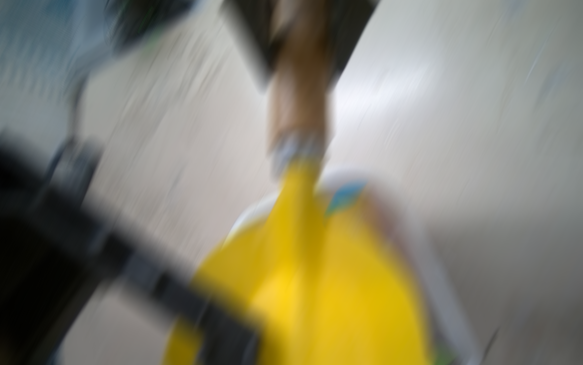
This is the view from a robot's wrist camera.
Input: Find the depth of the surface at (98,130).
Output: approximately 41.3 centimetres
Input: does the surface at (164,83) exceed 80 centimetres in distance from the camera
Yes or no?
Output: no
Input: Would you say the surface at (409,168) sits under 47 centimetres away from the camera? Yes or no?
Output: yes
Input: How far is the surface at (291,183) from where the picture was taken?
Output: approximately 6.6 centimetres
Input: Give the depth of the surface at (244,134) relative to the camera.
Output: approximately 26.9 centimetres
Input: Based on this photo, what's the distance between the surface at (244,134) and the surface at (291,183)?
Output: approximately 22.5 centimetres
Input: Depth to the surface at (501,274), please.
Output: approximately 15.8 centimetres
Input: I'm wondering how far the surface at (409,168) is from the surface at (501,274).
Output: approximately 10.2 centimetres
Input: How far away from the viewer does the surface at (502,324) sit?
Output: approximately 15.5 centimetres
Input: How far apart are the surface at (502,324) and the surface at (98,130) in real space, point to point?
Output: approximately 65.5 centimetres
